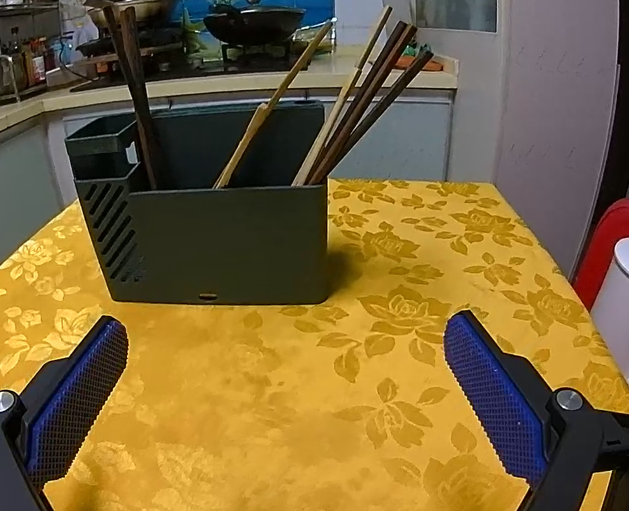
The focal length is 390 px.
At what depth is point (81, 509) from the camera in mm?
172

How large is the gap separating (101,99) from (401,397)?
3.503ft

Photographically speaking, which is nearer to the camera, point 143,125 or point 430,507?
point 430,507

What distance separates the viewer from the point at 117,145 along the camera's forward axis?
26.0cm

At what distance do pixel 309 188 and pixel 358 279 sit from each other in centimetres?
12.7

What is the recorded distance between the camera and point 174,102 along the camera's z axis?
0.94 meters

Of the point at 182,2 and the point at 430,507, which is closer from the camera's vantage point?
the point at 430,507

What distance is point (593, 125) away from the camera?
67.9cm

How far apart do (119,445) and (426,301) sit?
278 millimetres

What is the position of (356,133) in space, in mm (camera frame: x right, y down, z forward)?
(30, -85, 265)

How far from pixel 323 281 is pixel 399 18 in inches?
49.01

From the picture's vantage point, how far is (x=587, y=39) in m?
0.58

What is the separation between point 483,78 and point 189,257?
0.74m

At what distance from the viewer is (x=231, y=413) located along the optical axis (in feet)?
0.82

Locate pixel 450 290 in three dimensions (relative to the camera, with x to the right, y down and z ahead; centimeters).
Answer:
(13.0, 3.5, 36.0)

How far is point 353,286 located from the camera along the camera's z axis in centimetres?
37.1

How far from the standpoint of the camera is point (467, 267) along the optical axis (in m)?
0.39

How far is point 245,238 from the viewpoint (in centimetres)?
30.9

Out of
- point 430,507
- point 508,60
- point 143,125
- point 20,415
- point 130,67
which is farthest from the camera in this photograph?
point 508,60

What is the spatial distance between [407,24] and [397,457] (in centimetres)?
28.3

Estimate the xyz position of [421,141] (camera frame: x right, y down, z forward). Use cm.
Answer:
(29.0, -29.7, 99.0)

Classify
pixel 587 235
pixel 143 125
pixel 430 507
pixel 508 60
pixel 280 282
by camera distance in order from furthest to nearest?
pixel 587 235
pixel 508 60
pixel 280 282
pixel 143 125
pixel 430 507

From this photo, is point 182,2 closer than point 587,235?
No
